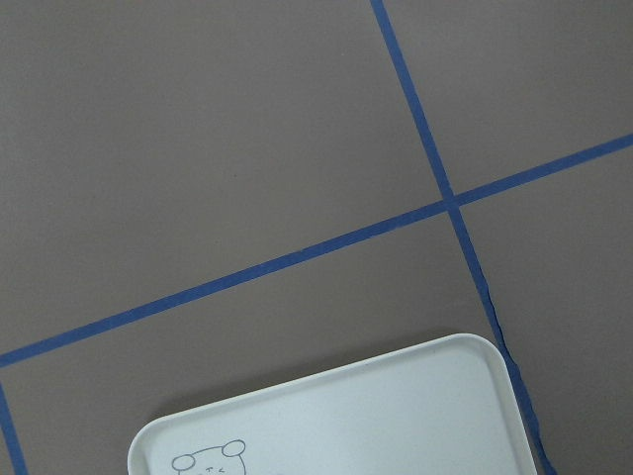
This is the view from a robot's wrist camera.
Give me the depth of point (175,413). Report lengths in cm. I'd estimate 37.1 cm.
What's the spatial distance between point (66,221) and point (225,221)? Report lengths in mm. ~130 mm
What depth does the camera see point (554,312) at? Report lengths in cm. Point (554,312) sits about 38.4 cm away.
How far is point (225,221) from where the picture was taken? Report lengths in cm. 38.3 cm from the camera.
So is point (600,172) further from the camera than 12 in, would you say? Yep.
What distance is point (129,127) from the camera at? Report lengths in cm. Estimated at 38.7 cm.
